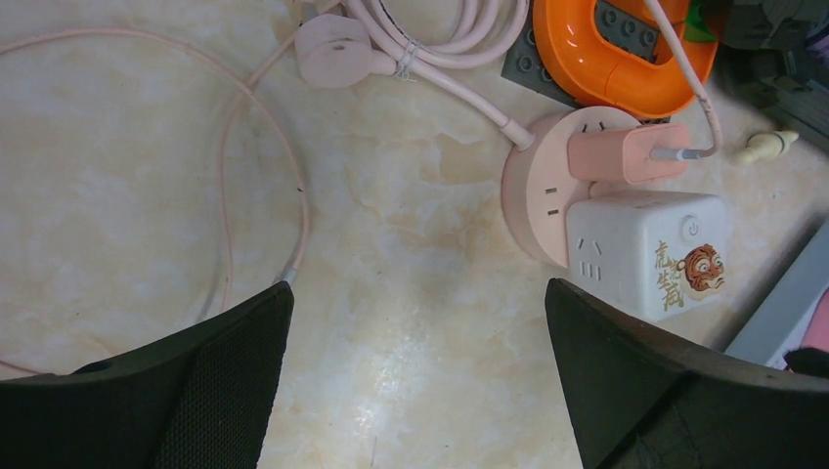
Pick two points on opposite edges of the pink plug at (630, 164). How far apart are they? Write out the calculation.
Physical size ≈ 2.7 cm
Edges: (627, 130), (633, 184)
Size in the image = √((633 − 627)² + (184 − 130)²) = 54 px
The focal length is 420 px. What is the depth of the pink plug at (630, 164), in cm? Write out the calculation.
Distance = focal length × physical size / size in the image = 420 × 2.7 / 54 = 21.0 cm
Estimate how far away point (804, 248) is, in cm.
36.2
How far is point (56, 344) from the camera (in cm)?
20.2
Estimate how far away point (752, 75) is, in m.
0.271
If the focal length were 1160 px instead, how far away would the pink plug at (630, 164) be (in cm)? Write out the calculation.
Distance = focal length × physical size / size in the image = 1160 × 2.7 / 54 = 58.0 cm
